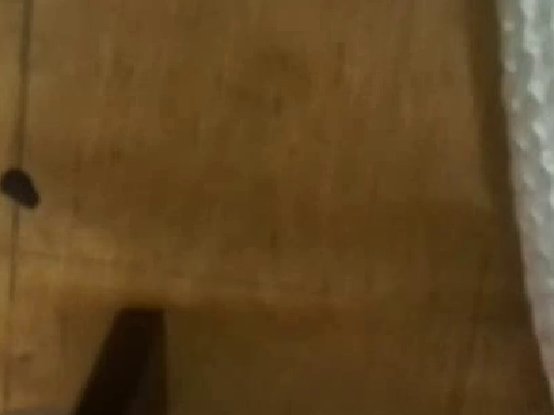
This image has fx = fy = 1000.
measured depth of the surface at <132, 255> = 15.1 centimeters
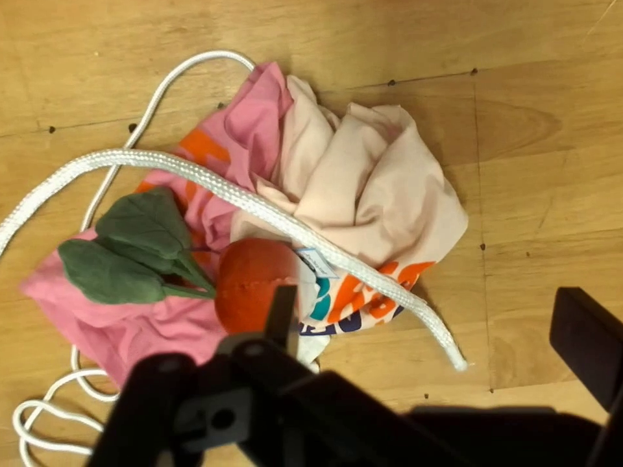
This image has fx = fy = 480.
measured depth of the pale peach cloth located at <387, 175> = 34.8 centimeters
